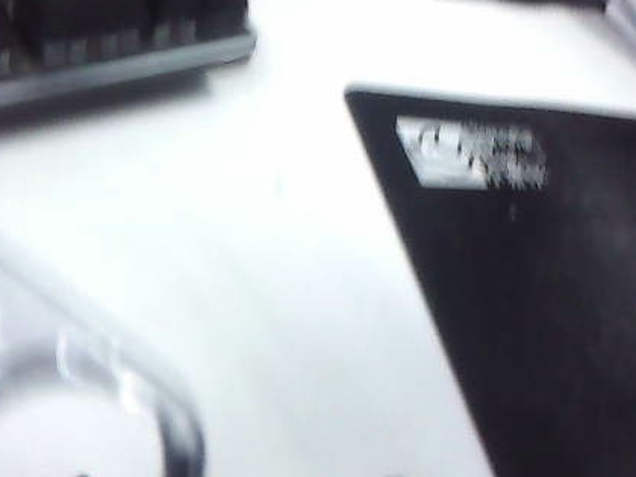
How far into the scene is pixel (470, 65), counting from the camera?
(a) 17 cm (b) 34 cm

b

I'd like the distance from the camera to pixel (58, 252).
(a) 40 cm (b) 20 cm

b

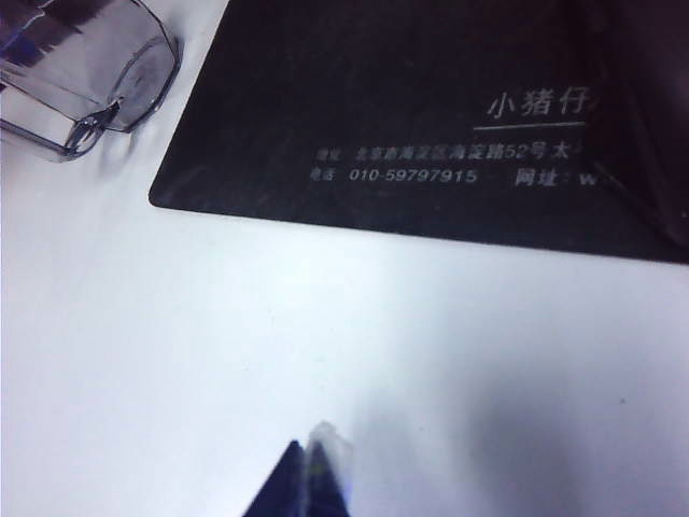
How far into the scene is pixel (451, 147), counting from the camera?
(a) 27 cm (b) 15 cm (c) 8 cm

b

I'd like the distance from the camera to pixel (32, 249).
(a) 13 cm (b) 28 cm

b

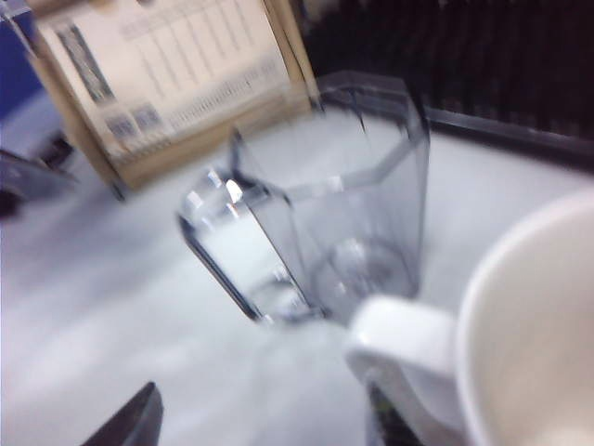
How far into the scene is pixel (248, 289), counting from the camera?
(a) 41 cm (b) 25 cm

b

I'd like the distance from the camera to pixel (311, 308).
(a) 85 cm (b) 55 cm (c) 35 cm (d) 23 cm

d

